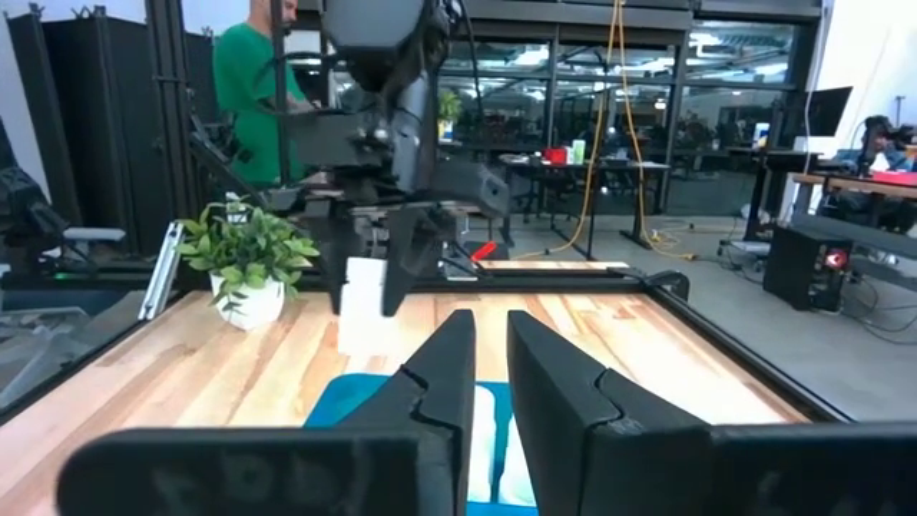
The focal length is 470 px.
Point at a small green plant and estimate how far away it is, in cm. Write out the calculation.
Pixel: (250, 251)
Edges: (183, 225), (294, 286)
Span in pixels = sqrt((294 - 183)^2 + (286 - 225)^2) = 127 px
Physical span ≈ 15.4 cm
Distance from the camera = focal length * physical span / span in pixels = 470 * 15.4 / 127 = 57.0 cm
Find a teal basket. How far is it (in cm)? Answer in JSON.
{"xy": [348, 392], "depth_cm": 35.2}
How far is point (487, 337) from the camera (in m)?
0.59
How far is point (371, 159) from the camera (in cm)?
31.1
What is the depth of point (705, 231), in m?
4.43
